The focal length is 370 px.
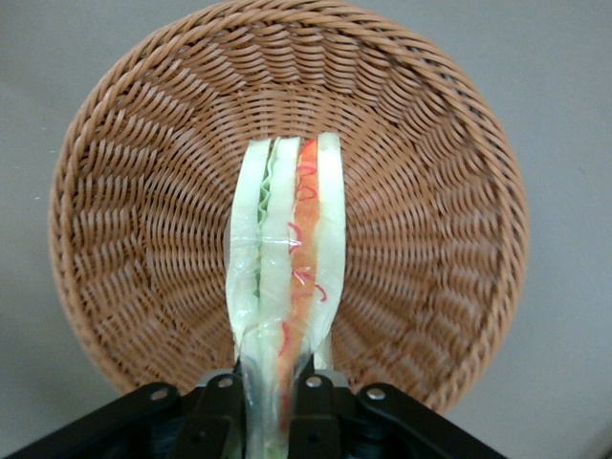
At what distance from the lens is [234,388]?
114 millimetres

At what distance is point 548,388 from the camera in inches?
11.63

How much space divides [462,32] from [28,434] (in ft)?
1.556

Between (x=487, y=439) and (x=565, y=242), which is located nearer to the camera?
(x=565, y=242)

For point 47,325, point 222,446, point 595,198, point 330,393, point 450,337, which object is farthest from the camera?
point 47,325

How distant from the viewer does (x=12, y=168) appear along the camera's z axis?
0.282m

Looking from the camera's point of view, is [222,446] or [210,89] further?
[210,89]

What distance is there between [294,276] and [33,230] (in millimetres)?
259

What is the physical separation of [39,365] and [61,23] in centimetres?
27.0

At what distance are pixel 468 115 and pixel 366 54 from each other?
0.067m

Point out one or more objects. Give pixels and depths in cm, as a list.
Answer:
- wrapped wedge (292, 248): 14.5 cm

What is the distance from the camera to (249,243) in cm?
14.7

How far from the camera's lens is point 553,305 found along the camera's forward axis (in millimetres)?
283

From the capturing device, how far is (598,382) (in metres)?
0.293

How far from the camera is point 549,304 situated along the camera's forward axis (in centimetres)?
28.3

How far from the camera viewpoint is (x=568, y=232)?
27.3 centimetres

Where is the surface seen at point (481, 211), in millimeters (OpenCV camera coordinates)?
(106, -14, 228)

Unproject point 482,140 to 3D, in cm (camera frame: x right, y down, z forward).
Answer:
(9.7, -5.3, 20.6)
